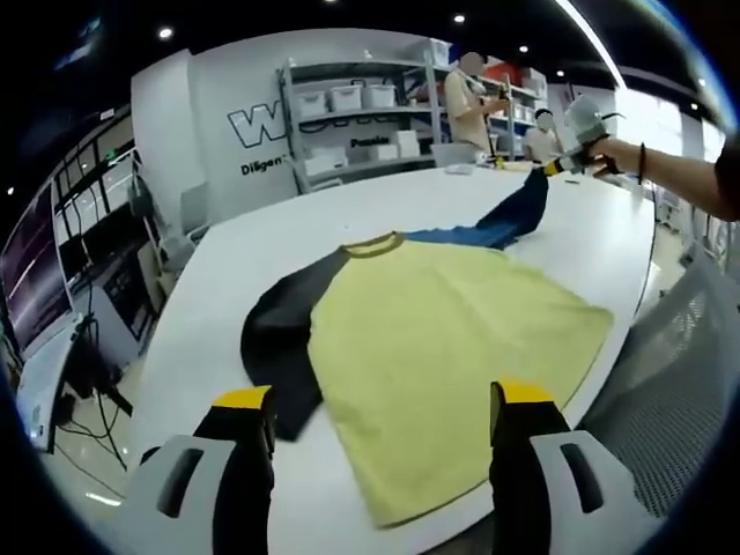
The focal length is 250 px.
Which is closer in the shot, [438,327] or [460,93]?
[438,327]

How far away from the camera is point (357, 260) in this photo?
442 mm

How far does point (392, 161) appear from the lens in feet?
7.526

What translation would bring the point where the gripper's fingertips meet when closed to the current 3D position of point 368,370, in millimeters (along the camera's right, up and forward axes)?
(-4, -45, 114)

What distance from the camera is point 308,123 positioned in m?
2.241

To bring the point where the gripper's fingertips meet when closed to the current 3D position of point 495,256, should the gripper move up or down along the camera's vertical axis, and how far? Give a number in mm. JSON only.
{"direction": "up", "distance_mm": 88}

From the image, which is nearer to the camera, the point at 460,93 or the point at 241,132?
the point at 460,93

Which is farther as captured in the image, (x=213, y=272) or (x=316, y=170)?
(x=316, y=170)

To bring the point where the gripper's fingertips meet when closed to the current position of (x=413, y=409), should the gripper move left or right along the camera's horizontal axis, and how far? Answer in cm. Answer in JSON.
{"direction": "right", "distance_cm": 3.7}

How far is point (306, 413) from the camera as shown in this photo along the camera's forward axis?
0.661 feet

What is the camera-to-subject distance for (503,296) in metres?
0.307

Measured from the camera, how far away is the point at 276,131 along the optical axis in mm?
2129

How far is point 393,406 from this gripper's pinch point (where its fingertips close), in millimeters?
105

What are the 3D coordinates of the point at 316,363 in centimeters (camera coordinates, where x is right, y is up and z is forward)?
(-6.2, -9.1, 24.4)

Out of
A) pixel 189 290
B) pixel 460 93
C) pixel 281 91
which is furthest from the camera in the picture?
pixel 281 91

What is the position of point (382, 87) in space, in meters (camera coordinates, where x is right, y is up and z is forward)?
(0.070, 1.825, 1.838)

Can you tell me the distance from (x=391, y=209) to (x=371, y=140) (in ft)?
8.018

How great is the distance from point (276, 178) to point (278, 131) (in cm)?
53.8

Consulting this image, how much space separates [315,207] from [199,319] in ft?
1.936

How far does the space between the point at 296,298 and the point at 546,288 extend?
1.233 feet

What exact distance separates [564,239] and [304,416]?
1.919 feet

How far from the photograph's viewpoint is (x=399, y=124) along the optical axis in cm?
269.2

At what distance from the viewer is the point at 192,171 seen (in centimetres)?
167.9

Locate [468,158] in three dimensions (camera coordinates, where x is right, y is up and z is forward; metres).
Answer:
(0.628, 0.791, 1.419)

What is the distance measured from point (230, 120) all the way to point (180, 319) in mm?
2525

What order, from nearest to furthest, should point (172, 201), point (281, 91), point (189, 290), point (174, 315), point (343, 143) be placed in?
point (174, 315) < point (189, 290) < point (172, 201) < point (281, 91) < point (343, 143)

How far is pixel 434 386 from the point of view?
21.4cm
